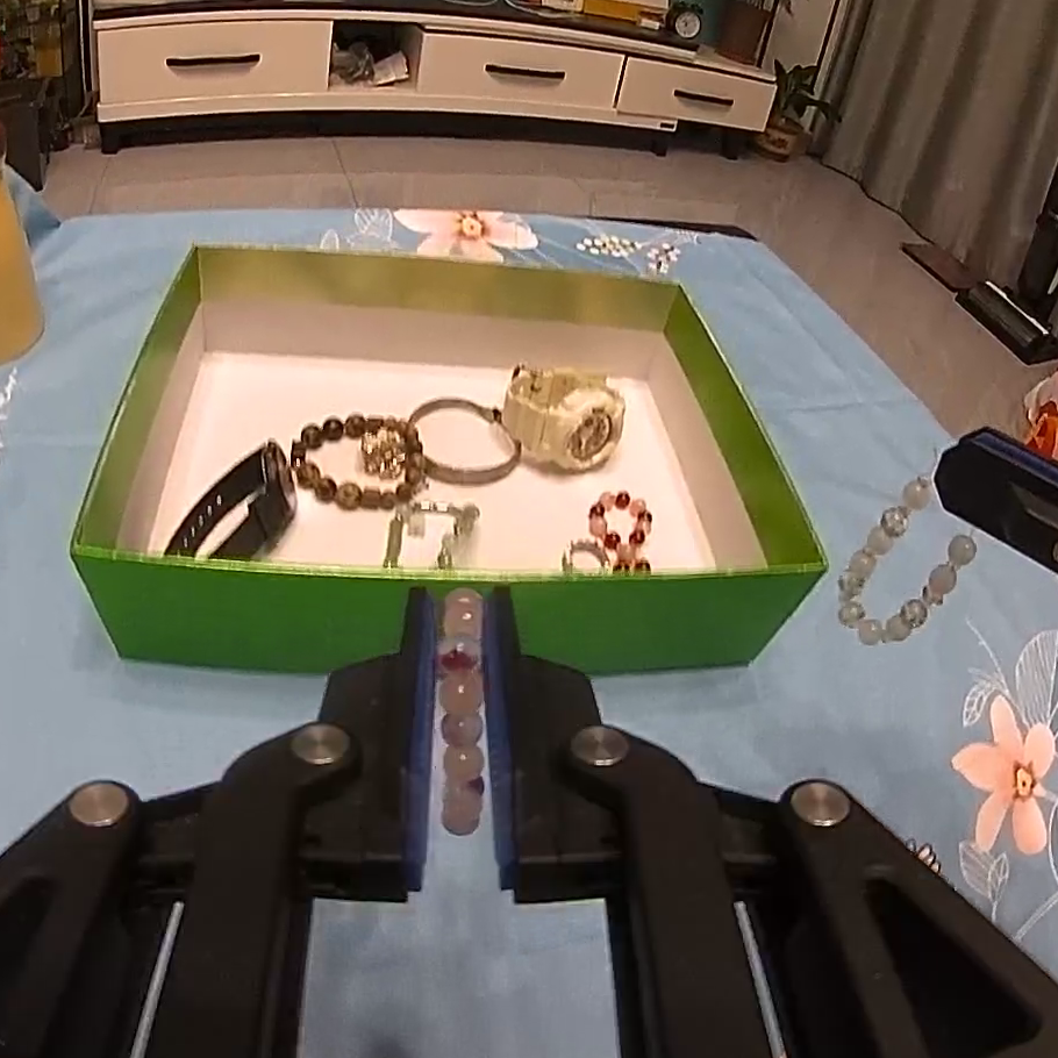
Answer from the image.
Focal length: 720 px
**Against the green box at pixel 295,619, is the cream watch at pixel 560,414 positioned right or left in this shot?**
right

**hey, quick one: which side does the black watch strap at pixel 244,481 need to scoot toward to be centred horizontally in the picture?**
right

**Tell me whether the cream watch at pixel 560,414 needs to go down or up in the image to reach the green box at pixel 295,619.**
down

